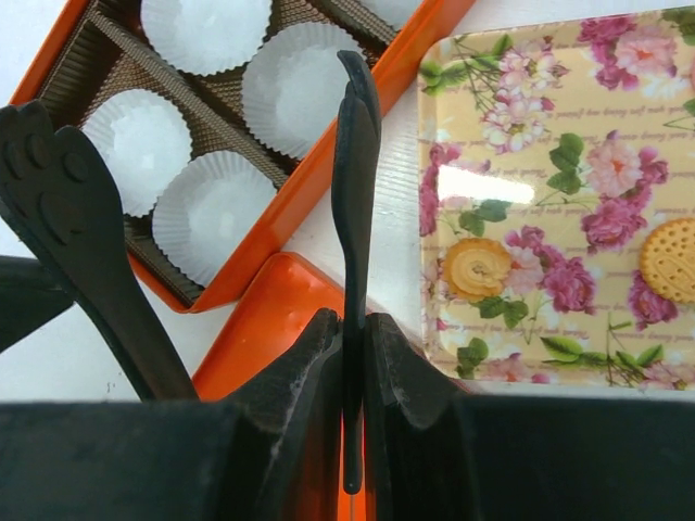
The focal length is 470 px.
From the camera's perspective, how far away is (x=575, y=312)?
287mm

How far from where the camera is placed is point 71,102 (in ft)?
1.167

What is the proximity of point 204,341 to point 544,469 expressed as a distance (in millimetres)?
359

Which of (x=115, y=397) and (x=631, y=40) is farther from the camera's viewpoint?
(x=115, y=397)

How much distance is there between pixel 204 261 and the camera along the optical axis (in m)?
0.346

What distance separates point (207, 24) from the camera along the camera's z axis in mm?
341

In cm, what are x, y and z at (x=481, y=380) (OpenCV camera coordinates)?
(8.8, 7.8, 30.5)

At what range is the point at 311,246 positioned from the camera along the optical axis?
0.336 meters

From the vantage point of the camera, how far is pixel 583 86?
0.913 feet

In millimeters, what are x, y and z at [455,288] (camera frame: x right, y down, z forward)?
(70, 18, 302)

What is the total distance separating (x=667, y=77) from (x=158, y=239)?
341mm

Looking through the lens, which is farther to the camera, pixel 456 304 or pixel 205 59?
pixel 205 59

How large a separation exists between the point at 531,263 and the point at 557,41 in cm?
13.5

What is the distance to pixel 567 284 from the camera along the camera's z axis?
28.7 cm

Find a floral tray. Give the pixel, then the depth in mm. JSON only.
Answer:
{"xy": [558, 118], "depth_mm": 283}

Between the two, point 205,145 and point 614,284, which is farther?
point 205,145

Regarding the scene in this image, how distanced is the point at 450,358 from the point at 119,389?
26.9 centimetres

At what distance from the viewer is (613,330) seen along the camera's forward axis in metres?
0.282
